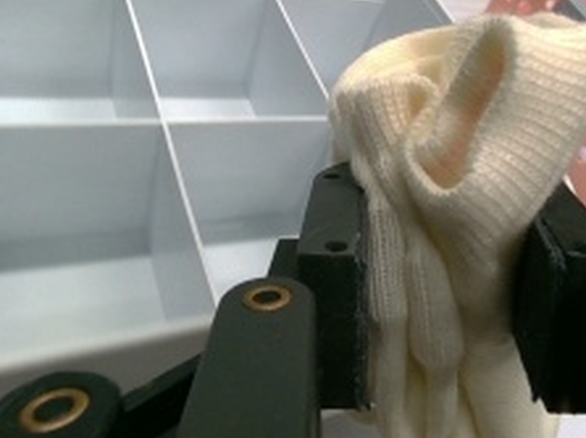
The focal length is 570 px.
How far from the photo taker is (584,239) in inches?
2.90

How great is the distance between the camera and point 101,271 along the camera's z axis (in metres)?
0.206

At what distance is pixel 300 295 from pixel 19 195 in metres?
0.141

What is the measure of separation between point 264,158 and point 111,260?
0.063 m

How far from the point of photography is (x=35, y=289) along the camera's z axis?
196mm

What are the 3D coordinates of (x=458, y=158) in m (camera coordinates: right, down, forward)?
(0.026, -0.010, 0.087)

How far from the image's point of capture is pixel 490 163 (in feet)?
0.262

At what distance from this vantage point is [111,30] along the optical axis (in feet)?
0.777

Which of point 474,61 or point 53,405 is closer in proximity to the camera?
point 53,405

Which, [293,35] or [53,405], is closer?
[53,405]

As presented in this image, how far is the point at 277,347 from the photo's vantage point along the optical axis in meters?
0.064

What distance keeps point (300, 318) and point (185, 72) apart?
0.218 m

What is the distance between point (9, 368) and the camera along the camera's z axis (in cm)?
10.7

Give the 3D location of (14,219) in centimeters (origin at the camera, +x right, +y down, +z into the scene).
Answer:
(-8.6, 0.0, 19.3)

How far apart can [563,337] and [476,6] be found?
1.369ft

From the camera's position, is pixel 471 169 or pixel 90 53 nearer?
pixel 471 169

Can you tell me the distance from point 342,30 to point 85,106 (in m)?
0.122

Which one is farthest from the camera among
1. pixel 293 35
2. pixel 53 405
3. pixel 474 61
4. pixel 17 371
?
pixel 293 35

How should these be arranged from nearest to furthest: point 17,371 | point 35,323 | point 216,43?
1. point 17,371
2. point 35,323
3. point 216,43

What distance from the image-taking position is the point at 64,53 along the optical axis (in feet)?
0.787

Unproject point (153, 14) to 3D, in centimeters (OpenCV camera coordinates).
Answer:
(-5.5, -8.3, 23.8)

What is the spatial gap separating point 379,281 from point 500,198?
2.4 cm

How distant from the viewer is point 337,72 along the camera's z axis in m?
0.297
